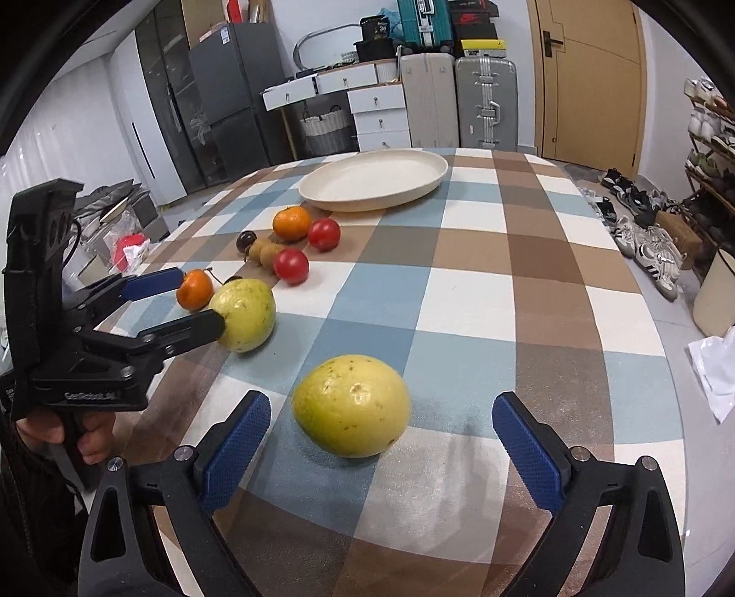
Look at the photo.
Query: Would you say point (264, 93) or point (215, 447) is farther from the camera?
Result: Point (264, 93), it's more distant.
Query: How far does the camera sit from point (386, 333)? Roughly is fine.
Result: Point (386, 333) sits about 0.18 metres away.
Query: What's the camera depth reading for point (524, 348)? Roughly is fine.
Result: Somewhere near 0.16 metres.
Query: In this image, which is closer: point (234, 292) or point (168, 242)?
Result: Point (234, 292) is closer.
